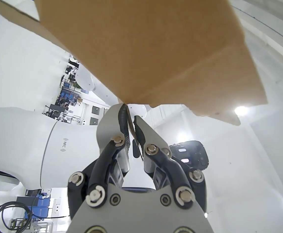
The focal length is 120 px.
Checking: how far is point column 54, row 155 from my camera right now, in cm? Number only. 31
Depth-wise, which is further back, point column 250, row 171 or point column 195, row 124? point column 195, row 124
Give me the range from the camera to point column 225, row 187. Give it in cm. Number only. 333
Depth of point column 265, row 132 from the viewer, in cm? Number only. 321
